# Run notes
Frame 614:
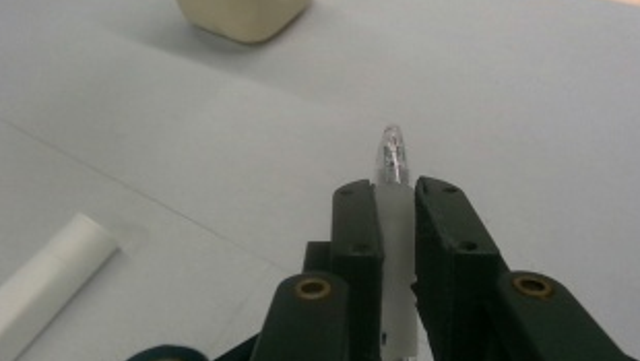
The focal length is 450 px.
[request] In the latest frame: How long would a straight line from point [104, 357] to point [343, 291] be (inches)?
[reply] roughly 7 inches
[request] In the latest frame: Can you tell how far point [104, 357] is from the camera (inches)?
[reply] roughly 8 inches
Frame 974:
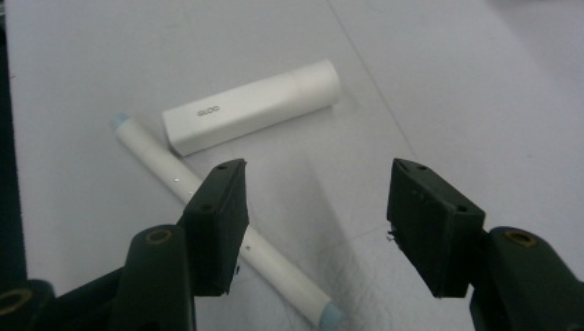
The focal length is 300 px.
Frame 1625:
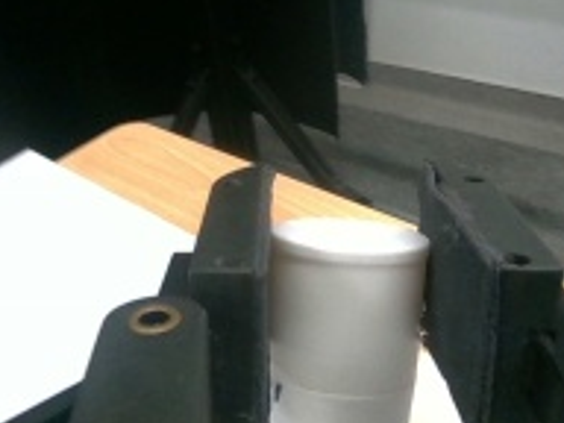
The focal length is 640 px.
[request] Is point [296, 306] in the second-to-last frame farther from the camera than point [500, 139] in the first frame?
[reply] nope
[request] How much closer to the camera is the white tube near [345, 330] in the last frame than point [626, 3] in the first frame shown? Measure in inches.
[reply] 9 inches
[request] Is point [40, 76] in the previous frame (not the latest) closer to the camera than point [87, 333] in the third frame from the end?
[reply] yep
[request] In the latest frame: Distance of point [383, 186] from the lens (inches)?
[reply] roughly 59 inches
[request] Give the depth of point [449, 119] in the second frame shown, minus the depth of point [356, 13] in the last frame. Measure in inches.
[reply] -63 inches
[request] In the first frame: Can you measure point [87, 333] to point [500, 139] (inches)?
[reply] roughly 9 inches
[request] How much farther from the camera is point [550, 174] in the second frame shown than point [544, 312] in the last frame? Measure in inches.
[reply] 3 inches
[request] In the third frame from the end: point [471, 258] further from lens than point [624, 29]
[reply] nope
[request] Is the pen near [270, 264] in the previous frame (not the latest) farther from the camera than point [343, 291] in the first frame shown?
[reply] yep
